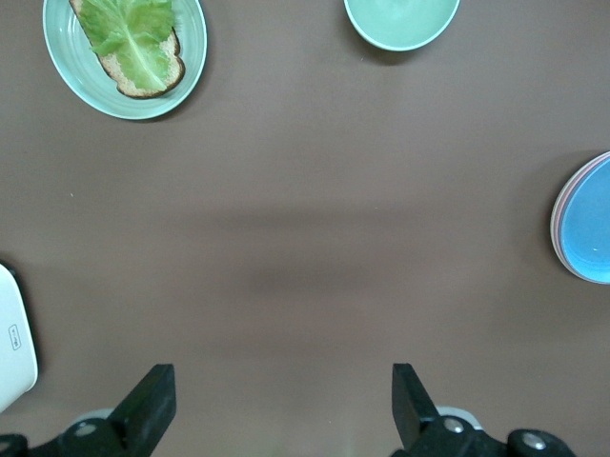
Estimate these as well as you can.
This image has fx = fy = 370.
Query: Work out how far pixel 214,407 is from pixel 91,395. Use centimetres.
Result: roughly 20.7 centimetres
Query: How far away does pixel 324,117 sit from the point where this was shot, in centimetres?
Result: roughly 49.6 centimetres
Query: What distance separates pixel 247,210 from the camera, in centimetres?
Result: roughly 52.9 centimetres
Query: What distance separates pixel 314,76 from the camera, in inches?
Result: roughly 19.0 inches
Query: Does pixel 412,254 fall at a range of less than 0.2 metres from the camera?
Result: nope
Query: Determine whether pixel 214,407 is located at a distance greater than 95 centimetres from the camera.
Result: nope
